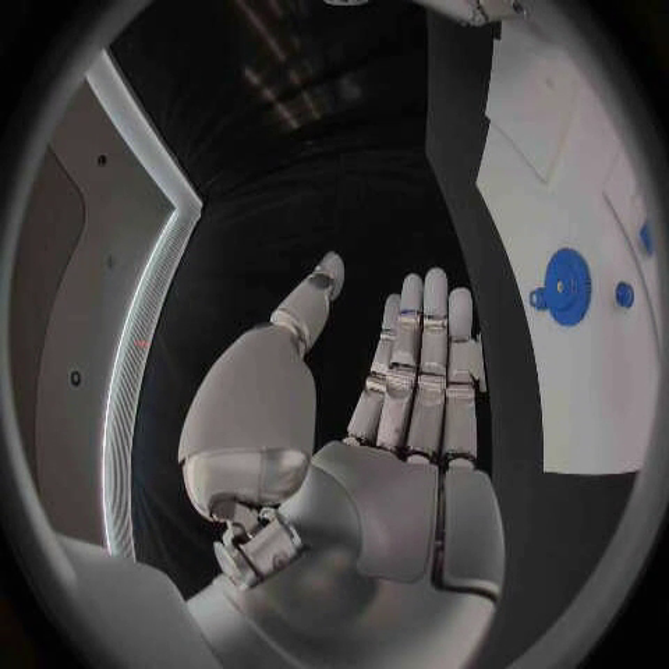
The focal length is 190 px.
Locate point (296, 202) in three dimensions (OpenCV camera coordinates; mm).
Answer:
(-228, -586, 943)

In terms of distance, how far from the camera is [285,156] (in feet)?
3.436

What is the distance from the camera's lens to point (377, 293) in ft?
2.216

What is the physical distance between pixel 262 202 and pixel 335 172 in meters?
0.477

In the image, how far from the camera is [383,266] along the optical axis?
0.702 m

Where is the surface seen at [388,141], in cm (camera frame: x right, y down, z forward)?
(28.7, -88.0, 84.4)

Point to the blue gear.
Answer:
(567,286)

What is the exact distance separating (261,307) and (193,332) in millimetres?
540

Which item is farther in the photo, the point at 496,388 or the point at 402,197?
the point at 402,197

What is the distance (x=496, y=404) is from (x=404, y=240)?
60.0 cm

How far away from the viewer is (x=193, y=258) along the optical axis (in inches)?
45.52

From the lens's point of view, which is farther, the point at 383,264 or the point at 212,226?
the point at 212,226

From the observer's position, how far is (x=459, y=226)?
0.403 meters

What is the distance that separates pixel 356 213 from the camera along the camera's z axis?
0.808 metres

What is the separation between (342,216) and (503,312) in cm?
75.5

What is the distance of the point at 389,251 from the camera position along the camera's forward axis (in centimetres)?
71.1

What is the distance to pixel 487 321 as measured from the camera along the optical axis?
310mm
